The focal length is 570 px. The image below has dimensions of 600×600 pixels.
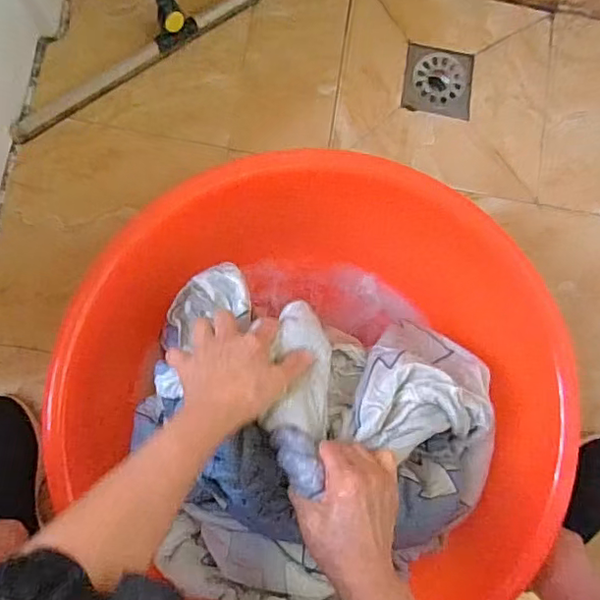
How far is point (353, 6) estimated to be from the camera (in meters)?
0.815

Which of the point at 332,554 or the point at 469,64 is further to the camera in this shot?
the point at 469,64

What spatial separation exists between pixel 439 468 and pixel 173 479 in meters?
0.325

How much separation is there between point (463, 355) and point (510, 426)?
100mm

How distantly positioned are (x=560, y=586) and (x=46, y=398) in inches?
22.57

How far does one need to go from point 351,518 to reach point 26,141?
2.038 feet

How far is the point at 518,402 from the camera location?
0.638m

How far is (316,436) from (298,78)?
20.82 inches

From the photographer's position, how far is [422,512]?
560mm

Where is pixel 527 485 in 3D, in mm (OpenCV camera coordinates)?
(245, 200, 611)

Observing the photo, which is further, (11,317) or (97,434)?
(11,317)

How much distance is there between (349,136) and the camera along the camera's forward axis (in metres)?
0.784

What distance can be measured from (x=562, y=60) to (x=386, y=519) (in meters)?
0.730

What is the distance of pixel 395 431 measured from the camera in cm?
50.9

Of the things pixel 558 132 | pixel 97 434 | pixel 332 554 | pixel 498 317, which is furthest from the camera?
pixel 558 132

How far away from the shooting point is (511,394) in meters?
0.645

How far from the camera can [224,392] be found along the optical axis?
1.396 ft

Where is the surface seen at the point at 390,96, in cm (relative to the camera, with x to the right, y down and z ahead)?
(12.7, -28.6, 80.5)

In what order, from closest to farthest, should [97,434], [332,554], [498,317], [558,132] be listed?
[332,554], [97,434], [498,317], [558,132]

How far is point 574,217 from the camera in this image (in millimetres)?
799

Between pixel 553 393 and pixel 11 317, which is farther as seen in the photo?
pixel 11 317

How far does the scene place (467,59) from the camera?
2.721ft

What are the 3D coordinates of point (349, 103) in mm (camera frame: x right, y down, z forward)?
(68, -272, 792)
